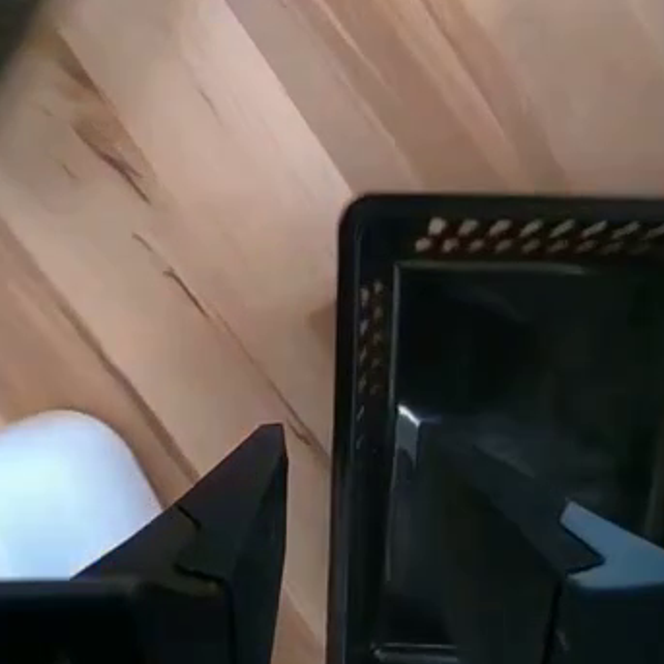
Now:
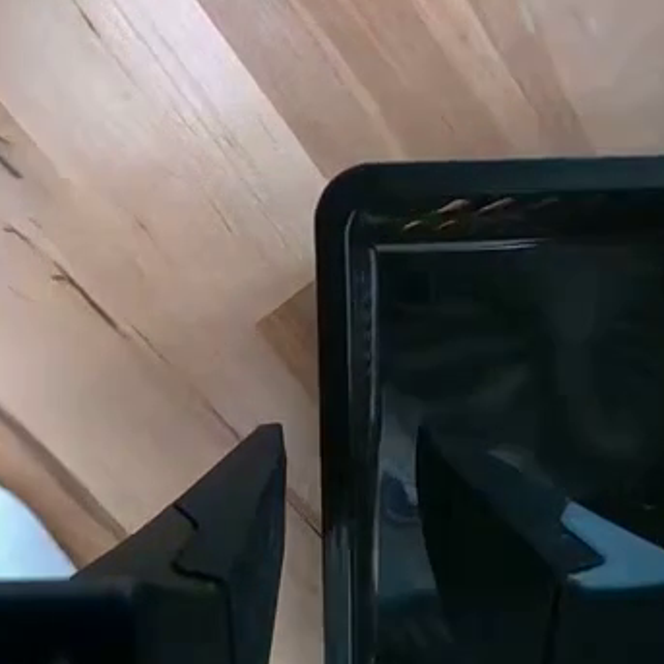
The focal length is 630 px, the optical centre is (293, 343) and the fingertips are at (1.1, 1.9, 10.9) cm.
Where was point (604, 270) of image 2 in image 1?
[582, 287]
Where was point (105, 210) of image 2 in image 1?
[203, 225]
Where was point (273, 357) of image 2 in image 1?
[317, 342]
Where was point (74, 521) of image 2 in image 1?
[157, 458]
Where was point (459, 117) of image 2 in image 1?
[467, 165]
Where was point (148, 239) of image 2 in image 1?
[231, 247]
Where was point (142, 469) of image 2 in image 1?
[212, 422]
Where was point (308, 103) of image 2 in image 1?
[354, 154]
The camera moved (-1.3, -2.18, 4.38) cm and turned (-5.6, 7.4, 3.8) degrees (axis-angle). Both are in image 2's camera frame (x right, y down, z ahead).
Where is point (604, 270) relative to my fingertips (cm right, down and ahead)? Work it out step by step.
Match in image 1: (582, 287)
Lens distortion: small
With the camera's turn undone = (582, 287) rotated by (5.6, -7.4, -3.8) degrees = (486, 213)
Disparity in x = 486 - 604 = -118 px
Pixels from centre = 486 - 293 = 193 px
Depth = (focal length · move right - pixels from centre · move ahead) / disparity = (630 · (-1.3) - 193 · 4.38) / (-118) = (-819 - 845.34) / (-118) = -1664.34 / (-118) = 14.1 cm
Right of the camera = (x - centre x) · depth / focal length = (604 - 293) · 14.1 / 630 = 7.0 cm
Down from the camera = (y - centre y) · depth / focal length = (270 - 343) · 14.1 / 630 = -1.6 cm
Offset = (right, down, depth) - fingertips = (7.0, -1.6, 14.1) - (1.1, 1.9, 10.9) = (5.9, -3.5, 3.2) cm
Would closing now pinch that exact spot? no
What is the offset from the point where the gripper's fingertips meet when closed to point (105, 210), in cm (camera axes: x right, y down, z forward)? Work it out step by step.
Match in image 1: (203, 225)
Lens distortion: small
With the camera's turn undone = (203, 225) rotated by (5.6, -7.4, -3.8) degrees = (104, 165)
Disparity in y = 165 - 210 = -45 px
Pixels from centre = 165 - 343 = -178 px
Depth = (focal length · move down - pixels from centre · move ahead) / disparity = (630 · (-2.18) - (-178) · 4.38) / (-45) = (-1373.4 - (-779.64)) / (-45) = -593.76 / (-45) = 13.2 cm
Right of the camera = (x - centre x) · depth / focal length = (105 - 293) · 13.2 / 630 = -3.9 cm
Down from the camera = (y - centre y) · depth / focal length = (210 - 343) · 13.2 / 630 = -2.8 cm
Offset = (right, down, depth) - fingertips = (-3.9, -2.8, 13.2) - (1.1, 1.9, 10.9) = (-5.0, -4.7, 2.3) cm
Would closing now pinch that exact spot? no
